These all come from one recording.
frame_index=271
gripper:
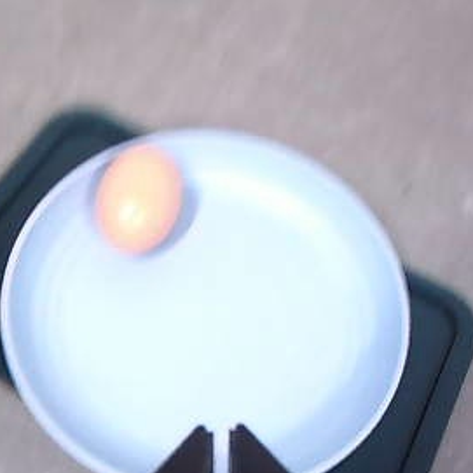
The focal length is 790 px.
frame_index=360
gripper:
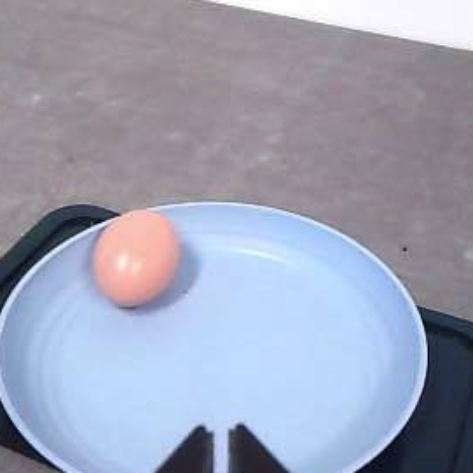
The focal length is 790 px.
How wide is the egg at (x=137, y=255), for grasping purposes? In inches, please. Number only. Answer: 2.0
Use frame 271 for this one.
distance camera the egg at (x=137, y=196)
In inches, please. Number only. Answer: 15.5
